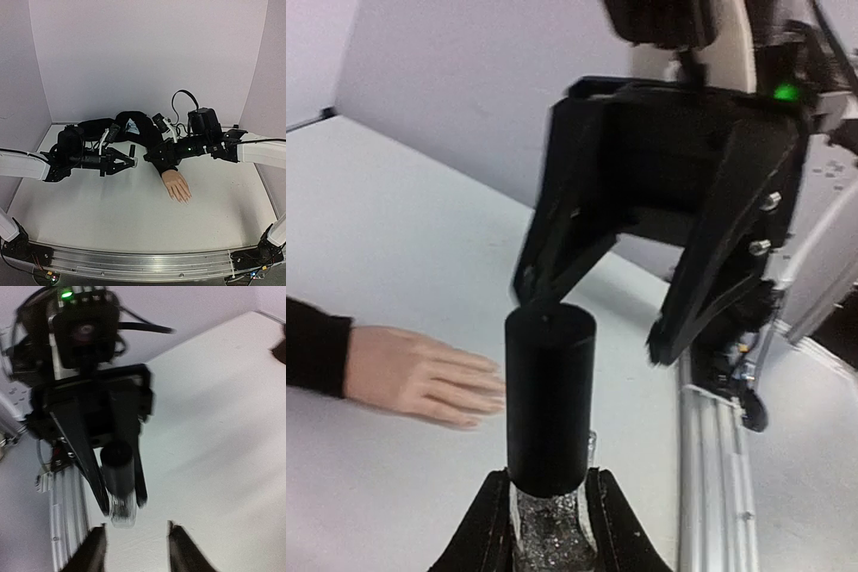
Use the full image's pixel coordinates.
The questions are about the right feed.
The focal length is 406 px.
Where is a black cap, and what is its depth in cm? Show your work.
Pixel: (550, 399)
Edge pixels: (507, 400), (591, 400)
Span in pixels = 591 - 507 = 84 px
True span: about 1.5 cm
Distance = focal length * true span / span in pixels = 406 * 1.5 / 84 = 7.2 cm
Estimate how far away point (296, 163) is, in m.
0.495
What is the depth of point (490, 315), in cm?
44.8
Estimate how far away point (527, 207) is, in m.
0.681
